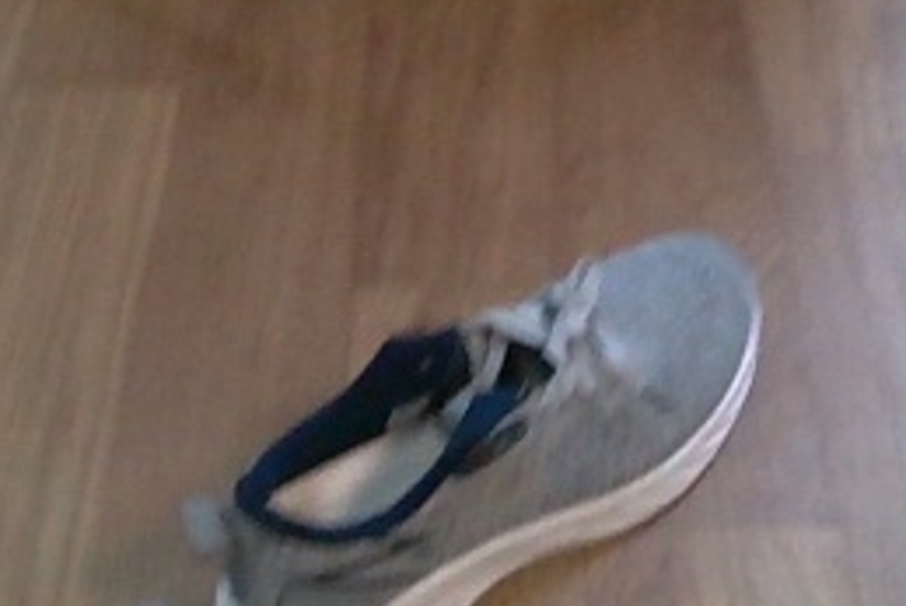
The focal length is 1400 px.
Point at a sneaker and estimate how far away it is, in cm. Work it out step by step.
Pixel: (526, 432)
Opposite edges: (411, 337), (544, 556)
Span in pixels = √((544 - 411)² + (556 - 337)²) = 256 px
Real span ≈ 10.2 cm
Depth = focal length · real span / span in pixels = 1400 · 10.2 / 256 = 55.8 cm
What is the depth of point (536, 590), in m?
0.574
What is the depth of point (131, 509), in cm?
61.4
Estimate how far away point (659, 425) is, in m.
0.567
